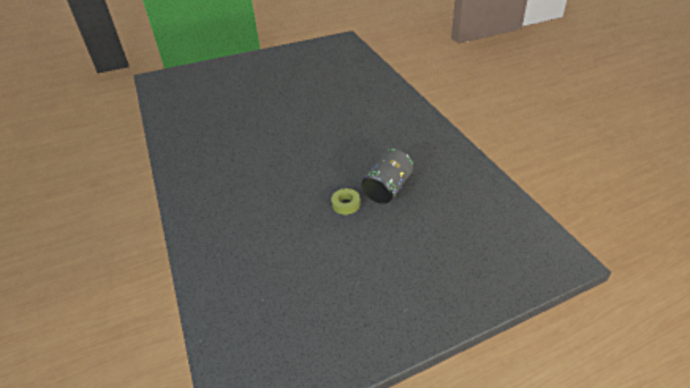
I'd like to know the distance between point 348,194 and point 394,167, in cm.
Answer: 11.4 cm
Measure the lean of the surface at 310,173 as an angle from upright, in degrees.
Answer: 90 degrees
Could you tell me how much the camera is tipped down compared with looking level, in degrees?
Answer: 43 degrees
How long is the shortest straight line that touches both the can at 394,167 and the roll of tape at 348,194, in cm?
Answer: 1.3 cm
